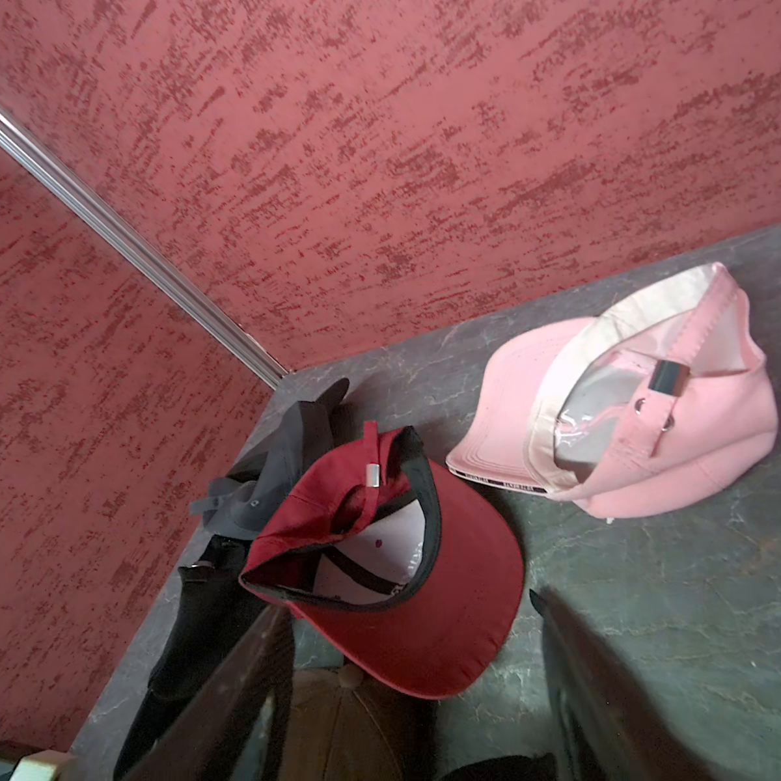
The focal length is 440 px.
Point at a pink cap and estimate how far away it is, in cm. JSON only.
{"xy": [677, 440], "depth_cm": 26.5}
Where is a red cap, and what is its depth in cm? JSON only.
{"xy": [405, 595], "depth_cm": 36.3}
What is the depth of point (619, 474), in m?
0.280
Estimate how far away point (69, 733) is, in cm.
63.2
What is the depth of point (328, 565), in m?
0.447
